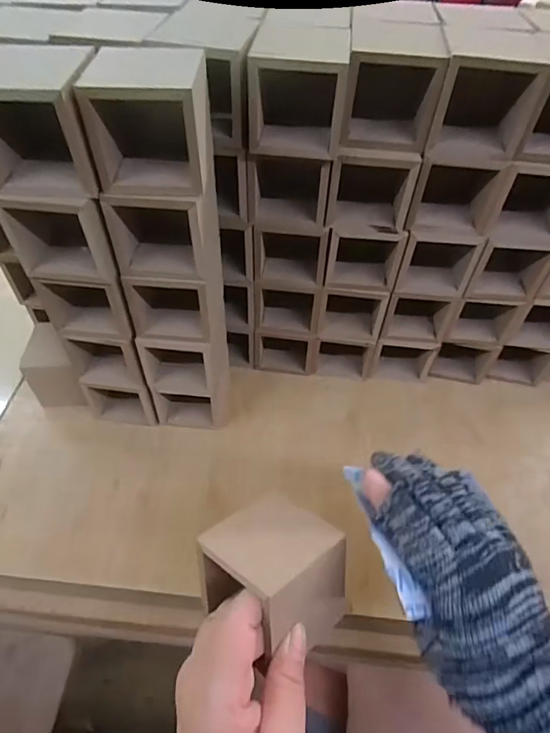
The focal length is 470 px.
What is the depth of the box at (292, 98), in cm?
31.6
